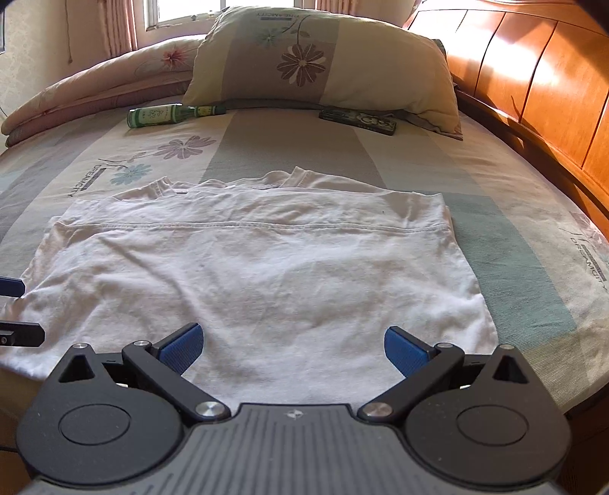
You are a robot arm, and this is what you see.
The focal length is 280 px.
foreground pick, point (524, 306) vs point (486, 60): Point (524, 306)
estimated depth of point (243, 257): 24.1 centimeters
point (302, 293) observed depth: 21.3 centimeters
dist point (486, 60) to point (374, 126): 63.4 centimeters
